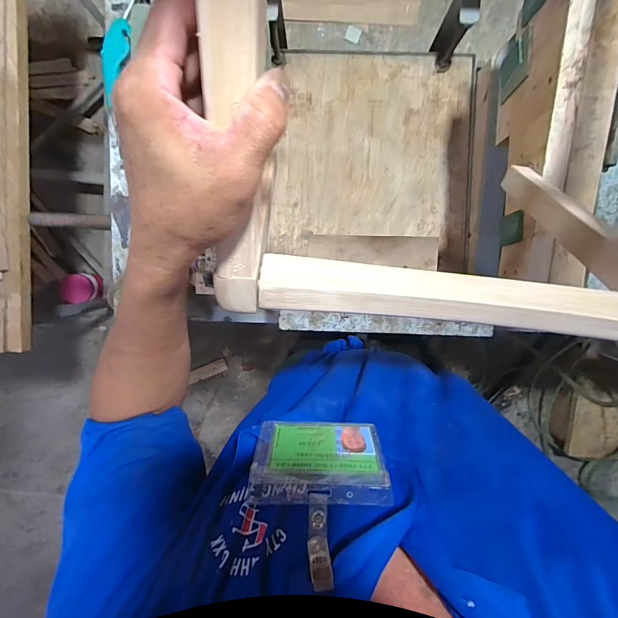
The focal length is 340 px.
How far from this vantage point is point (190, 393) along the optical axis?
149.4cm

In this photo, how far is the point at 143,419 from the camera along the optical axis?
12.36 inches

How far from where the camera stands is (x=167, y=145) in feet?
0.584

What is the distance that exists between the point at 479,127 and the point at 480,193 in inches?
7.75

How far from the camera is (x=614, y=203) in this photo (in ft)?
1.933

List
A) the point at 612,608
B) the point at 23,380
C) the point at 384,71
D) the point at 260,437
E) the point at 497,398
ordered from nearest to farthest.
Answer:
the point at 612,608, the point at 260,437, the point at 384,71, the point at 497,398, the point at 23,380

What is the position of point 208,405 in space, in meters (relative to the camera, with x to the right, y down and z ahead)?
(-0.439, 0.420, 1.501)

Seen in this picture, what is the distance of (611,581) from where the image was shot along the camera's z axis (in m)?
0.200

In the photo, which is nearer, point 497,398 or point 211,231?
point 211,231

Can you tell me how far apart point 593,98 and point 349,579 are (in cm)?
74.1

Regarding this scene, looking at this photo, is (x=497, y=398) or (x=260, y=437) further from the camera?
(x=497, y=398)

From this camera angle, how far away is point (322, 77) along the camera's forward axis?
41.71 inches

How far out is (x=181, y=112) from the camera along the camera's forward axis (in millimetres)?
177

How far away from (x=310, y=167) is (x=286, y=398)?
868 millimetres

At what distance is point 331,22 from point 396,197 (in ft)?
2.768

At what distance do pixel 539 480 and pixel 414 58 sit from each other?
47.78 inches

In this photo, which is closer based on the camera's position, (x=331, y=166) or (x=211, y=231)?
(x=211, y=231)

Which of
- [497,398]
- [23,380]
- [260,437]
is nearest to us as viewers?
[260,437]

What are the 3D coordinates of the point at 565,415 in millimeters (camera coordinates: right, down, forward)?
(1024, 427, 1376)

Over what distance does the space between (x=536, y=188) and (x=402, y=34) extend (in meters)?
1.216

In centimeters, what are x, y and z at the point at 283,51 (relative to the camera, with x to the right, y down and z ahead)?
(-7.7, -79.1, 105.7)

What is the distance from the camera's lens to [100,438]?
0.980 feet

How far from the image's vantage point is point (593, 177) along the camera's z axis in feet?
1.872
